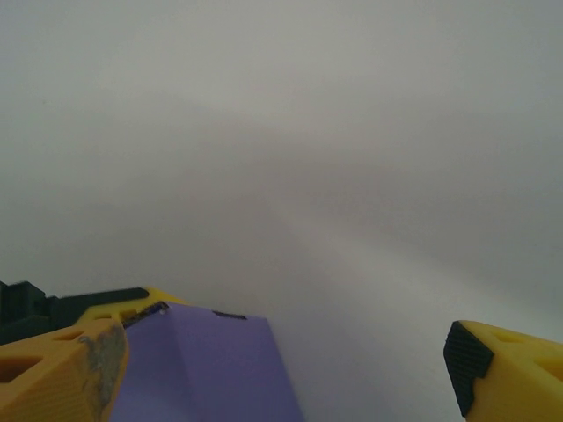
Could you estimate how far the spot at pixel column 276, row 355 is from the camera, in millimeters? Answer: It's roughly 201 mm from the lens.
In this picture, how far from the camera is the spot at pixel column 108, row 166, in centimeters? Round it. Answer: 30 cm or so.
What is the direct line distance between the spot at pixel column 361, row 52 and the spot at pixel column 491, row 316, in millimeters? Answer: Around 189 mm.
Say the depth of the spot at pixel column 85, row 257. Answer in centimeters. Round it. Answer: Close to 28 cm.
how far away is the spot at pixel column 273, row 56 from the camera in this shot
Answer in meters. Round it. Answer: Maybe 0.27 m.
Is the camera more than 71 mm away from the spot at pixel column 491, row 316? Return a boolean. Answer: true
